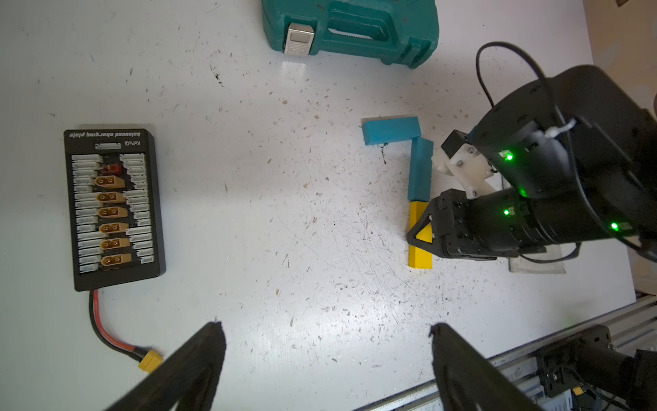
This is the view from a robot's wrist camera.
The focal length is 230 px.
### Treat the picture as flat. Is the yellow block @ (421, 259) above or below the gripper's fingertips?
In the picture, the yellow block @ (421, 259) is above the gripper's fingertips.

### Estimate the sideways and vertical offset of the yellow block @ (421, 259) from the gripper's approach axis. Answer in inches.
To line the gripper up with the yellow block @ (421, 259) in its own frame, it should move 5.3 inches to the right and 5.1 inches down.

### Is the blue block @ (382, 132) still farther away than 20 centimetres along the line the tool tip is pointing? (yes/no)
Yes.

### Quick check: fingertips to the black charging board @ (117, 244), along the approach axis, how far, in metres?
About 0.114 metres.

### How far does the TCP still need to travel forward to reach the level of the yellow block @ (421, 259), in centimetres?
Still 20.1 centimetres.

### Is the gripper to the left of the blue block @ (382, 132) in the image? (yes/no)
Yes.

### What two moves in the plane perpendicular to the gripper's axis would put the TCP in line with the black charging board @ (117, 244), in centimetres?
Move the gripper 19.7 centimetres to the left and 4.1 centimetres down.

